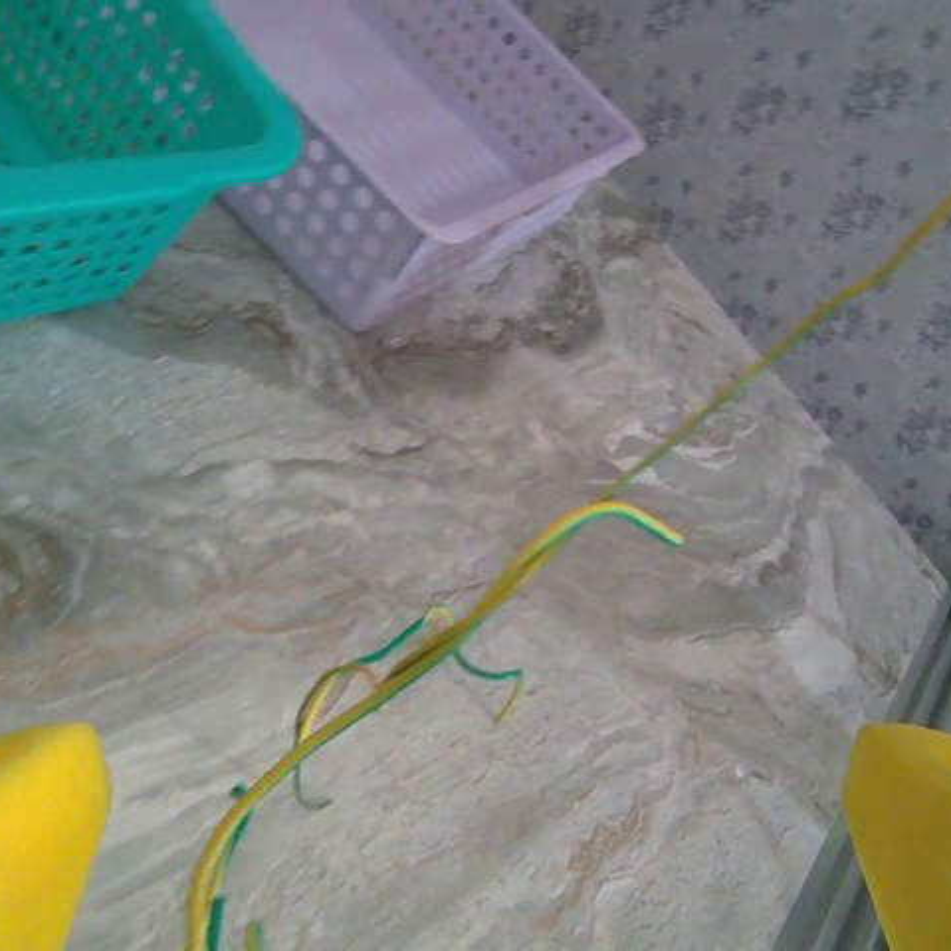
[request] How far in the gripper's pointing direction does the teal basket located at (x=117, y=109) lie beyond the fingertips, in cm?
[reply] Approximately 28 cm.
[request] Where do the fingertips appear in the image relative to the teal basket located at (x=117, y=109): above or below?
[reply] In the image, the fingertips are below the teal basket located at (x=117, y=109).
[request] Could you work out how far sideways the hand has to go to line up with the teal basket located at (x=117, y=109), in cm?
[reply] About 14 cm left, I think.
